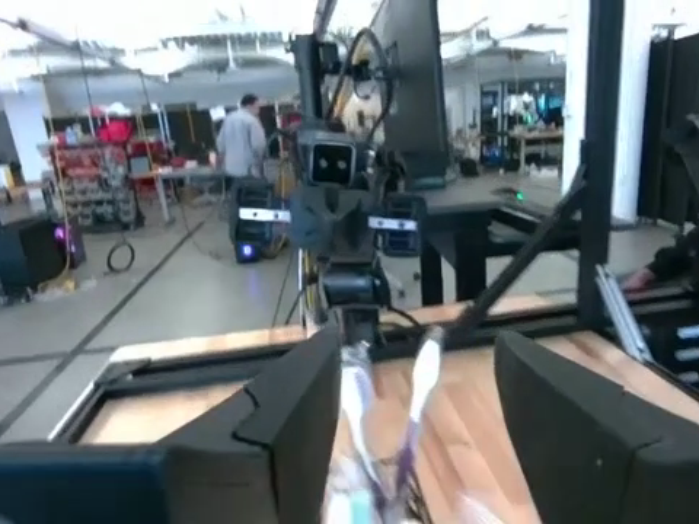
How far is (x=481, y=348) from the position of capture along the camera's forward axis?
74.0 centimetres

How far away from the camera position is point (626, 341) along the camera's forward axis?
656 mm

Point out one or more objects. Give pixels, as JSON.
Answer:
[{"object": "brush tops", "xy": [424, 376]}]

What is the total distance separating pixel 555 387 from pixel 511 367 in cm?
1.7

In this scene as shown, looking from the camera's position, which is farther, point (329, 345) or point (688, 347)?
point (688, 347)

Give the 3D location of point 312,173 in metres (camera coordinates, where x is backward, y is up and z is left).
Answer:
(-0.454, 0.084, 0.035)

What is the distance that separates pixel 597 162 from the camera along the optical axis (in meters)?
0.632

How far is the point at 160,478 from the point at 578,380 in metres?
0.066

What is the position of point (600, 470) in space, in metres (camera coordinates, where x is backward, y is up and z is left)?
(-0.062, -0.029, -0.035)

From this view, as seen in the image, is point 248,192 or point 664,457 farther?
point 248,192

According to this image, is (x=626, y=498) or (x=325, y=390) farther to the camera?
(x=325, y=390)

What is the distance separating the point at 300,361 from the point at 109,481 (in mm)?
51

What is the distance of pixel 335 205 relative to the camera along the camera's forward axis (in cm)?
46.3

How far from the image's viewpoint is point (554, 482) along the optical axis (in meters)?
0.075

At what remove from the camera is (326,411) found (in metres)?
0.090

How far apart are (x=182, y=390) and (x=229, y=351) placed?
0.086 meters

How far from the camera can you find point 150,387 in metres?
0.677

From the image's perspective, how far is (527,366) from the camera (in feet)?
0.274
